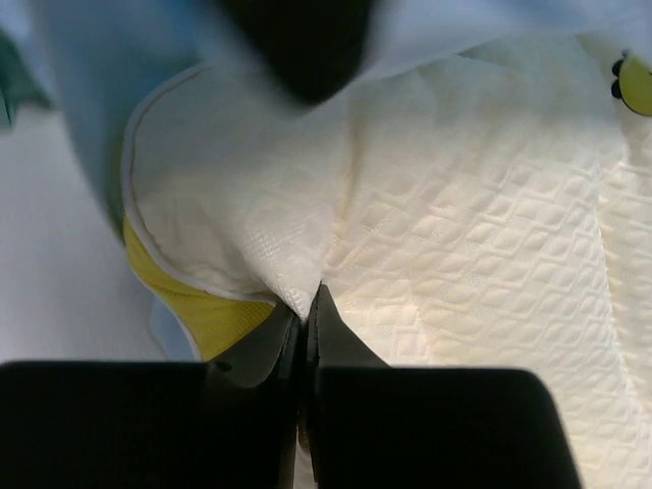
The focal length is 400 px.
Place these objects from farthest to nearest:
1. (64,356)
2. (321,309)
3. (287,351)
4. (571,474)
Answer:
(64,356), (321,309), (287,351), (571,474)

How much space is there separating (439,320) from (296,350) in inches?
5.37

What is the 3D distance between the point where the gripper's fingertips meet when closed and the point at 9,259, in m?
0.21

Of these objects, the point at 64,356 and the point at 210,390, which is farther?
the point at 64,356

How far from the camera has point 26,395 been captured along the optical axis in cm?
3.2

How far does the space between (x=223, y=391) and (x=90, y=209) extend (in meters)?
0.27

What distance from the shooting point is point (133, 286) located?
0.26 meters

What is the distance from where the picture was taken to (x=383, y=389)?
0.107 ft

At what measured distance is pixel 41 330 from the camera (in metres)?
0.24

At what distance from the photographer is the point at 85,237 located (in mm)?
256

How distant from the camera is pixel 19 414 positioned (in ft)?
0.10

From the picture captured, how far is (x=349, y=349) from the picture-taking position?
8.6cm

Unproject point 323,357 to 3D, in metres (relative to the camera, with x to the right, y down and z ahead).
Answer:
(-0.001, 0.022, 0.082)

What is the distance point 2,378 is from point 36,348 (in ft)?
0.83

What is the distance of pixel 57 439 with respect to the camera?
1.19 inches

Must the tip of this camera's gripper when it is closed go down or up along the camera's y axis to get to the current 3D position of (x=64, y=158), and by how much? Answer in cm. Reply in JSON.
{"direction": "up", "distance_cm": 7.8}

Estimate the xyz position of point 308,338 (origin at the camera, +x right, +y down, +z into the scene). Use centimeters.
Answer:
(-0.5, 2.2, 9.9)

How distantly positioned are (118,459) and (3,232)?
0.29 meters

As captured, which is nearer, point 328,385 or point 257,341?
point 328,385

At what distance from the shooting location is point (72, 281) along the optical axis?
24.8 centimetres

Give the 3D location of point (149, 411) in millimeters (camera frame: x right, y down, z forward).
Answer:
(-14, 13, 31)

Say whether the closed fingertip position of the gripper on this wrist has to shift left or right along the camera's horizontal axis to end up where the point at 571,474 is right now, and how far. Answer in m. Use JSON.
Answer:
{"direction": "right", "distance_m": 0.025}

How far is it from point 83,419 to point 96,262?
258mm

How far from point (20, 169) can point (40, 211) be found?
0.03 meters

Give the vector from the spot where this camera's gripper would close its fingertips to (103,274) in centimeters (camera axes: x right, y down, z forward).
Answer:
(-13.6, -0.1, 10.4)

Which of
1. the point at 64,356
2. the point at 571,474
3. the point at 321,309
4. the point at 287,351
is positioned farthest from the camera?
the point at 64,356

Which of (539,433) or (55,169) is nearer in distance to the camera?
(539,433)
